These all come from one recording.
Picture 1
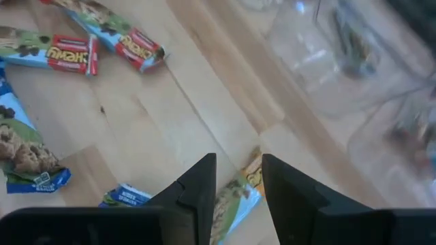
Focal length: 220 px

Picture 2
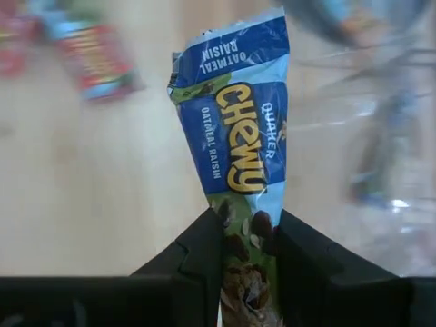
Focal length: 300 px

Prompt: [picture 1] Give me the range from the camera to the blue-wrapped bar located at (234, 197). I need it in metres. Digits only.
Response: 0.19

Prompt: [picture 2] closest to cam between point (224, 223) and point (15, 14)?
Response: point (224, 223)

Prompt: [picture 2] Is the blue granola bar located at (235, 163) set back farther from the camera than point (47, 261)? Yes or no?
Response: no

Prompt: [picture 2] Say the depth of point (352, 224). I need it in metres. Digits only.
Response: 0.32

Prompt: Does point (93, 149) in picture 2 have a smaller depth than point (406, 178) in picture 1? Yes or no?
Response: yes

